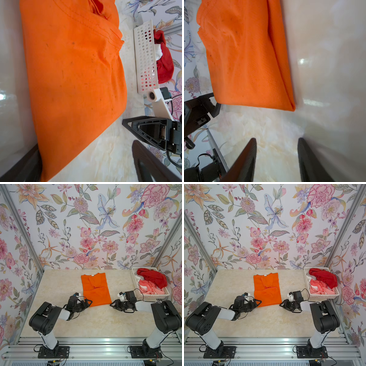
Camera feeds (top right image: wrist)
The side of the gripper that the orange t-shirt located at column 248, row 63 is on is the left.
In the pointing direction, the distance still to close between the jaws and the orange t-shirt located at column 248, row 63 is 4.4 cm.
